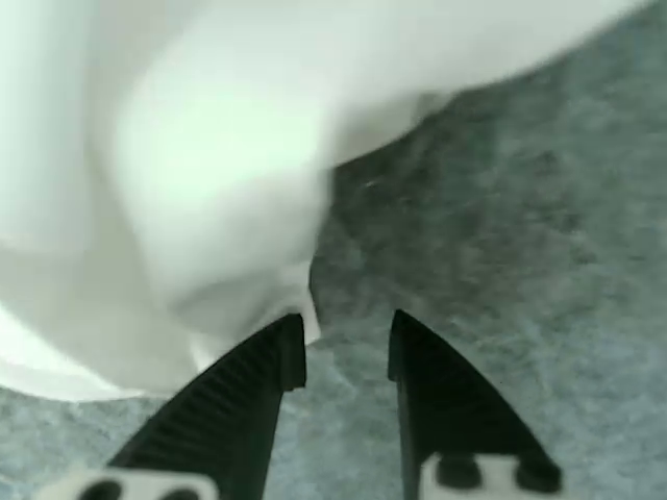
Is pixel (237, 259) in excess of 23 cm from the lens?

No

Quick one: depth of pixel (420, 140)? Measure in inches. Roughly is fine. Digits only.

4

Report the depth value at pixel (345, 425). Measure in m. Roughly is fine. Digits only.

0.15

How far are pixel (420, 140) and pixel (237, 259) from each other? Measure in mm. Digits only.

62

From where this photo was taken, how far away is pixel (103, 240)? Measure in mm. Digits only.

132

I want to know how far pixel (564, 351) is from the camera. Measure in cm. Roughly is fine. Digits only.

14

